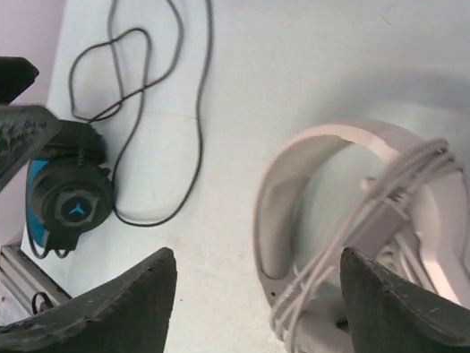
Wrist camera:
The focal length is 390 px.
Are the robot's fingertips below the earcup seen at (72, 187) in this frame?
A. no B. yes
B
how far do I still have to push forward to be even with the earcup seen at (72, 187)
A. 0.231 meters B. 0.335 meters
A
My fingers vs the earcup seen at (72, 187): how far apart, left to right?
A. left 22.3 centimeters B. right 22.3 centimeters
A
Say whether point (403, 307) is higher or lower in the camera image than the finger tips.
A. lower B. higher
A
